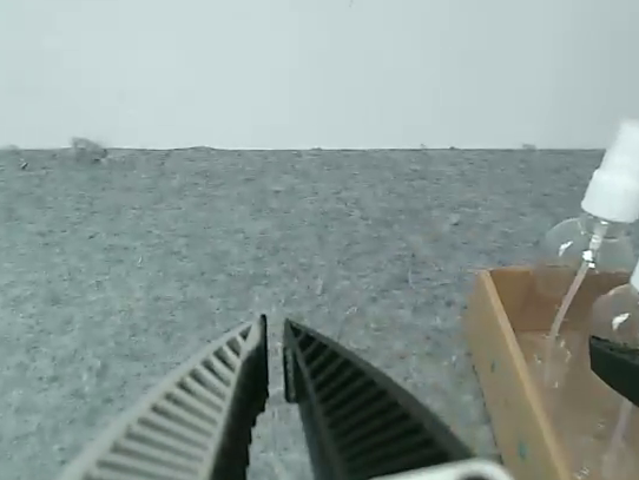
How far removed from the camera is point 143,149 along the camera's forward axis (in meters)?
0.45

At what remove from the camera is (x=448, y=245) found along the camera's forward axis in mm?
348

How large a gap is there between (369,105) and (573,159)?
0.569 ft

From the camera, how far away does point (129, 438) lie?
8.8 cm

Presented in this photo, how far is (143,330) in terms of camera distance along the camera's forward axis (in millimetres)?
296

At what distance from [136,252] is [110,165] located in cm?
12.2

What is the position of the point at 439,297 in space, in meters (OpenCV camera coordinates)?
(0.071, 0.034, 0.315)

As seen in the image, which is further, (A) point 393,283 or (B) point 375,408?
(A) point 393,283

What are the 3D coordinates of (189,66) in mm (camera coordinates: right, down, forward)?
(-106, -141, 437)

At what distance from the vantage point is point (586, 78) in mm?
432

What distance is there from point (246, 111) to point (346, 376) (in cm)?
38.7

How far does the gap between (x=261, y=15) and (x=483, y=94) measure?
0.19 metres

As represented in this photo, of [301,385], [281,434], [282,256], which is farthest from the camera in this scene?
[282,256]

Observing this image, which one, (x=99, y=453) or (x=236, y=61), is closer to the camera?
(x=99, y=453)

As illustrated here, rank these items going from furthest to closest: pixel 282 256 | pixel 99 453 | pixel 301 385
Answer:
pixel 282 256 → pixel 301 385 → pixel 99 453

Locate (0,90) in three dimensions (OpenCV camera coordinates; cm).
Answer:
(-26.7, -12.6, 45.1)

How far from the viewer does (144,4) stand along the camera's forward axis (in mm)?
403

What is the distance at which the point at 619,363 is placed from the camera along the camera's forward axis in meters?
0.21

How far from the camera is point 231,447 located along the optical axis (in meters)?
0.09

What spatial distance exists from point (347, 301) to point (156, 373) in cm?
11.1

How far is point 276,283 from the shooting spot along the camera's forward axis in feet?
1.05

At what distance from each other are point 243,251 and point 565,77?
29.9 centimetres
